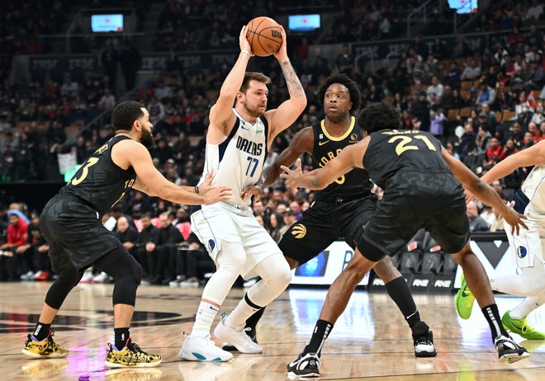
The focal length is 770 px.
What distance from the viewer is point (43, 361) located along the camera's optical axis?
614 centimetres

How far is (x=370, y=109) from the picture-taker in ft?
19.6

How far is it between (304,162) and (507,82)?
5.86 meters

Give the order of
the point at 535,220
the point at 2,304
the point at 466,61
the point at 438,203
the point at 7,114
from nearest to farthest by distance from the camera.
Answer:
1. the point at 438,203
2. the point at 535,220
3. the point at 2,304
4. the point at 466,61
5. the point at 7,114

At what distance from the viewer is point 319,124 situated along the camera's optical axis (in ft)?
23.9

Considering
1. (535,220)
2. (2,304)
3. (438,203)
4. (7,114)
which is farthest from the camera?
(7,114)

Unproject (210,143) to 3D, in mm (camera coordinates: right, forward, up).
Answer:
(-522, 6406, 390)

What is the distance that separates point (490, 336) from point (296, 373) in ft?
9.91

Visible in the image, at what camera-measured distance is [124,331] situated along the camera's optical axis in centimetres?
584

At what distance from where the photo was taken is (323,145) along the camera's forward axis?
23.5 ft

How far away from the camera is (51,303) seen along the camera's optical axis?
6359mm

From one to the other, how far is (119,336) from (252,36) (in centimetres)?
273

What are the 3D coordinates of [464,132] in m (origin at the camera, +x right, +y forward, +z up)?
(4.54, 18.09, 1.38)

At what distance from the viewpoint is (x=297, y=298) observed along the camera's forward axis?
12406 mm

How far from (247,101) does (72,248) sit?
6.25ft

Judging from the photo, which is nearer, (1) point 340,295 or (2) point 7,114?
(1) point 340,295

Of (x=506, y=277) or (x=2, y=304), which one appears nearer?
(x=506, y=277)

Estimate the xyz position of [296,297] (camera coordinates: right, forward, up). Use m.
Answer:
(0.39, 12.74, -1.78)

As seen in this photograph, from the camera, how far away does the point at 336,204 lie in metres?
7.05

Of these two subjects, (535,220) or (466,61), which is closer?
(535,220)

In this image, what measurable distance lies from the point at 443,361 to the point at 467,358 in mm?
269

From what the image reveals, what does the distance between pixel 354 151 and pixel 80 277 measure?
2.60 m

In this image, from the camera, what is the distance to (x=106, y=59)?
2891 cm
